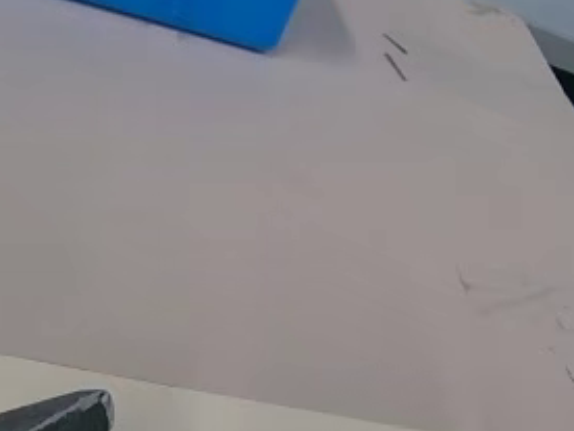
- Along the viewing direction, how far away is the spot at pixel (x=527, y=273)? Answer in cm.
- 28.3 cm.
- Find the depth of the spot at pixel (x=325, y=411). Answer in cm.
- 18.4 cm.
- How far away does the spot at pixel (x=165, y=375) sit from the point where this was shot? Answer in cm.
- 17.5 cm.
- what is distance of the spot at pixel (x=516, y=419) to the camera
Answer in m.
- 0.208 m.
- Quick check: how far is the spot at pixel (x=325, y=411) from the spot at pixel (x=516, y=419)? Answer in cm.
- 5.7 cm.
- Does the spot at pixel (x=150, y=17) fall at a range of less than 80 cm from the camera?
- Yes.
